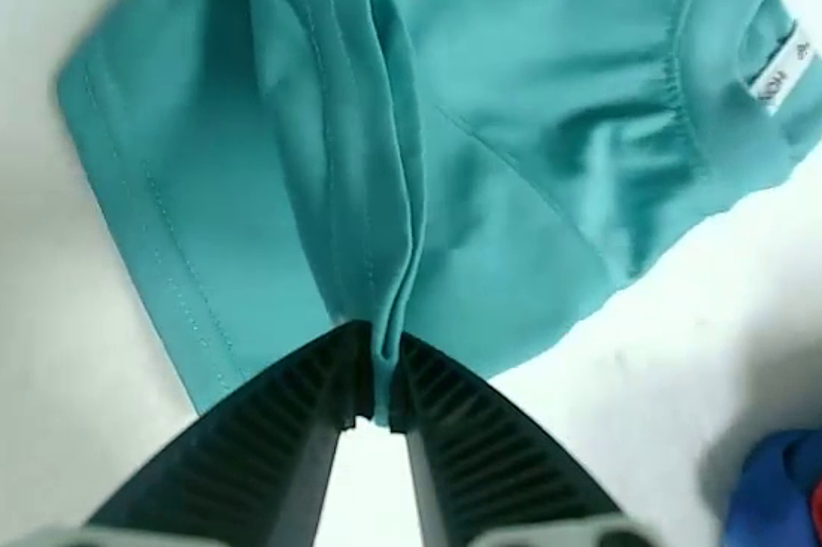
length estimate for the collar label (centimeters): 2.4
